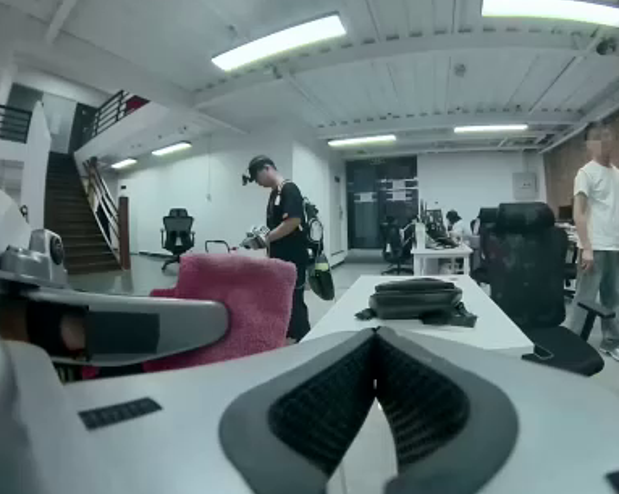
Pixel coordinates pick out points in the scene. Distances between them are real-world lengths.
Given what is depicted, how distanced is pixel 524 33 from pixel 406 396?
2.92m

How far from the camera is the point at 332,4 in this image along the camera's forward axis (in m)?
1.44

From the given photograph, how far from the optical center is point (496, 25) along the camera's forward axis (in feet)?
3.93

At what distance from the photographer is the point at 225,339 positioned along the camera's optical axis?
6.17 inches

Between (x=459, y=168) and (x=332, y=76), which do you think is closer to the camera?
(x=332, y=76)

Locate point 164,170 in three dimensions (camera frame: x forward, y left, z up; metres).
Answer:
(5.188, 3.312, 1.580)

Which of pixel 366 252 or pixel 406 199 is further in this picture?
pixel 366 252

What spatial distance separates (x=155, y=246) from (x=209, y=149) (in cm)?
252.0

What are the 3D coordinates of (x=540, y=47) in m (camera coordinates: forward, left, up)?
(1.090, -1.982, 1.798)

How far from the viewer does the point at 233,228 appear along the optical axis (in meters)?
4.36

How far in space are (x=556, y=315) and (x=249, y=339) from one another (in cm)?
155.5

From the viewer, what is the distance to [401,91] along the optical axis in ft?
9.01

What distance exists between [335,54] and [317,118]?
1.80 metres

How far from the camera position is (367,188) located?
5143 mm

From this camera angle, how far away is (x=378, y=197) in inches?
197.92

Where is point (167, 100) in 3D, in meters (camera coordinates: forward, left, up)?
(2.767, 1.942, 1.771)

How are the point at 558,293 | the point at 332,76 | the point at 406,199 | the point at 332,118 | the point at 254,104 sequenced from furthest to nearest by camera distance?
the point at 406,199 → the point at 332,118 → the point at 254,104 → the point at 332,76 → the point at 558,293

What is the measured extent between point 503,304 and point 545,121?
12.544 ft

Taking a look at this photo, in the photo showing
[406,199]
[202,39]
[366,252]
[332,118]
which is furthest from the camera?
[366,252]

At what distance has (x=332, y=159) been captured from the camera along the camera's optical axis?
4963 millimetres

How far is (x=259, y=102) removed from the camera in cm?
327.7

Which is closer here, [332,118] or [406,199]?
[332,118]

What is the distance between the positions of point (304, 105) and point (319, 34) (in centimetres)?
204.8
